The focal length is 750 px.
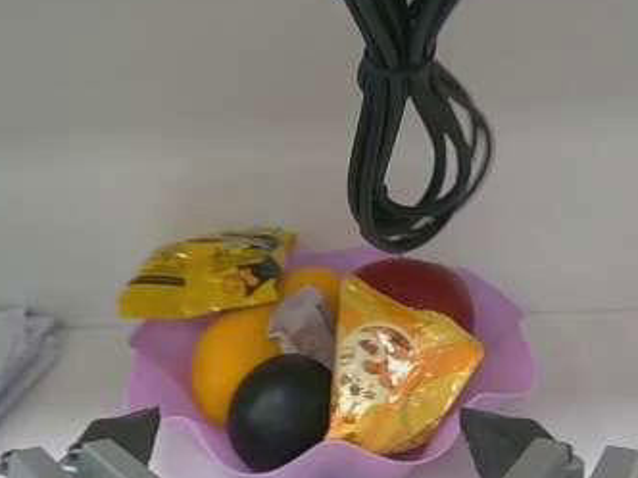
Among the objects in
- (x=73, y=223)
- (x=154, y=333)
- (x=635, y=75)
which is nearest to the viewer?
(x=154, y=333)

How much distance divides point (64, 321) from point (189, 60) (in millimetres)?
231

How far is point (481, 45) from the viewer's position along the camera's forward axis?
1.585 ft

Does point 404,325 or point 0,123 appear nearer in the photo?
point 404,325

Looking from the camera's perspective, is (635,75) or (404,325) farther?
(635,75)

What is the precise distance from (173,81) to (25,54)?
0.10m

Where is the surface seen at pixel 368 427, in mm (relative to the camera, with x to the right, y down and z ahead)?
(23, 89, 355)

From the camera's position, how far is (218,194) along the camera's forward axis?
1.750 feet

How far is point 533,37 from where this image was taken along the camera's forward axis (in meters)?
0.48

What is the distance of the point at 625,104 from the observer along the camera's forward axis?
0.50m

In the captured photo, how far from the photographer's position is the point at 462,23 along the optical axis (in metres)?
0.48

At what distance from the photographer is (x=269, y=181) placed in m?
0.53

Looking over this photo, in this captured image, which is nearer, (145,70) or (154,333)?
(154,333)

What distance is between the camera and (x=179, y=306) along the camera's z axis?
1.460 feet

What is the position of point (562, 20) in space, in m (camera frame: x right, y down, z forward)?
(0.150, -0.136, 0.477)

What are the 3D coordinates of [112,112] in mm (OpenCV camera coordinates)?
(-142, -87, 511)

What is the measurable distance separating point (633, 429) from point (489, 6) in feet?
0.87

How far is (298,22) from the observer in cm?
48.0

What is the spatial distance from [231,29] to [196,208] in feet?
0.42

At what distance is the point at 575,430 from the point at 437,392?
115 millimetres

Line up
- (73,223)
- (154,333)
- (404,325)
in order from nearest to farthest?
(404,325)
(154,333)
(73,223)

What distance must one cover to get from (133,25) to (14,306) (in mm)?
242

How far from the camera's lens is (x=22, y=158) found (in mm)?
527
